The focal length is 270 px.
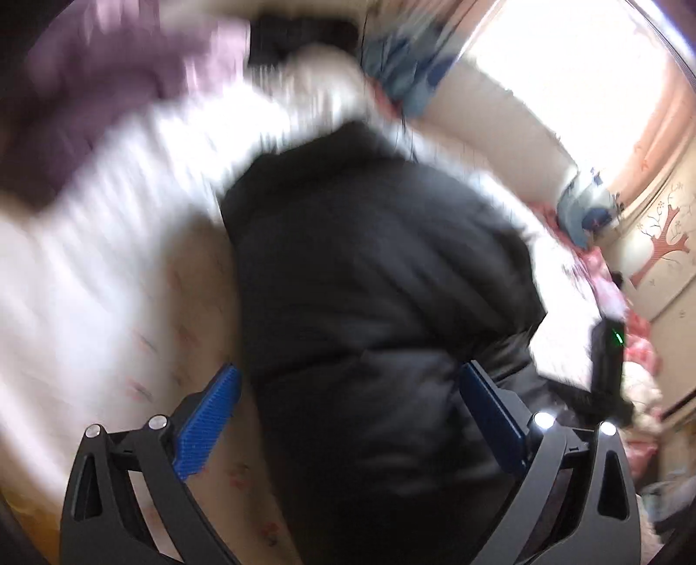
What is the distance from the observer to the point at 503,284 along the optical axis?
14.7cm

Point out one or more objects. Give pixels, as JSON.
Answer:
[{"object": "floral bedsheet", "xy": [87, 270]}]

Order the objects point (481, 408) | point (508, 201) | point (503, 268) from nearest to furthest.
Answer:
point (481, 408) → point (503, 268) → point (508, 201)

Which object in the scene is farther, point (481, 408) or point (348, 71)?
point (348, 71)

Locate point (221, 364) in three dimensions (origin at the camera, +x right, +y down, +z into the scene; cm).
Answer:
(-9.0, 5.3, 17.0)

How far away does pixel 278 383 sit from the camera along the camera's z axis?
107mm

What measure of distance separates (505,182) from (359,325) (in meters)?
1.347

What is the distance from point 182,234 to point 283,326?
14.3 centimetres

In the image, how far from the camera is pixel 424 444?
9.0 centimetres

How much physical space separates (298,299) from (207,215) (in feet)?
0.524

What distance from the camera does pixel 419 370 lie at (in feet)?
0.355

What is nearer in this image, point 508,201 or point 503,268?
point 503,268

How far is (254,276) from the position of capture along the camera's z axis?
0.140 metres

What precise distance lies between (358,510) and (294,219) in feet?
0.492

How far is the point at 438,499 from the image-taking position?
7.6 cm

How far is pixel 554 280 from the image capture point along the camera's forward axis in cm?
75.0

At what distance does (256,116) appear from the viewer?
0.385m

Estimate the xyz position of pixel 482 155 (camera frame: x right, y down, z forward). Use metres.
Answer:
(0.618, -0.616, 1.008)
